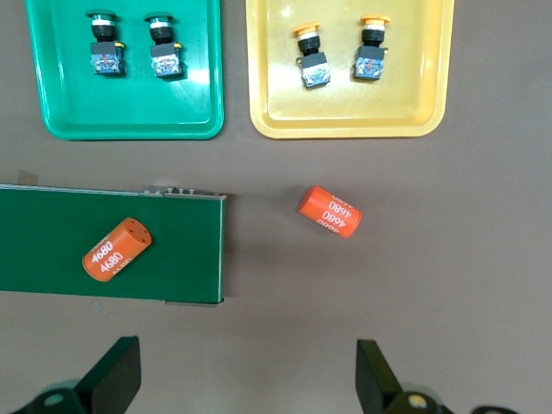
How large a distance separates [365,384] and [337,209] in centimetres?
39.2

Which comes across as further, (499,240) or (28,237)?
(499,240)

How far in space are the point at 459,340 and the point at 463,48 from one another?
0.45m

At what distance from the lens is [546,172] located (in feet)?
1.77

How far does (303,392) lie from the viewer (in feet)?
2.04

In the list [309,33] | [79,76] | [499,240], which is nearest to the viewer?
[309,33]

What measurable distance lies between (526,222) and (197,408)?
61.8 centimetres

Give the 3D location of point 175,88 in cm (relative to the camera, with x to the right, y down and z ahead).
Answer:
(-14.2, -16.8, 52.5)

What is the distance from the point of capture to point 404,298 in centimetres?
58.5

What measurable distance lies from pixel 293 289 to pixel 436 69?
1.244ft

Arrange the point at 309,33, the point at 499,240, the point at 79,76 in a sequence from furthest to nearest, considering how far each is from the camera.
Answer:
the point at 499,240 → the point at 79,76 → the point at 309,33

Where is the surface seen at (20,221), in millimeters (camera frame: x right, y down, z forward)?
(-345, 20, 493)

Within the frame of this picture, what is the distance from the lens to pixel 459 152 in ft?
1.76

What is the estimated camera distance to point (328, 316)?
1.945 ft

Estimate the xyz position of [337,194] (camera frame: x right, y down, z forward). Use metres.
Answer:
(0.091, -0.019, 0.552)

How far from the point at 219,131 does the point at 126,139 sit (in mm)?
138

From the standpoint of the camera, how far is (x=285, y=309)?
591 millimetres

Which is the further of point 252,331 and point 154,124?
point 252,331

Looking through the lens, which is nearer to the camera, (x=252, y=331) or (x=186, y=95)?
(x=186, y=95)

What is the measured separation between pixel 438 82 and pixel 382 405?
487 millimetres

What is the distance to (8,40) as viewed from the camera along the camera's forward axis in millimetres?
513

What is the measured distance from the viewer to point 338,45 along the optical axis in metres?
0.51

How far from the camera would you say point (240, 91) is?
0.52m
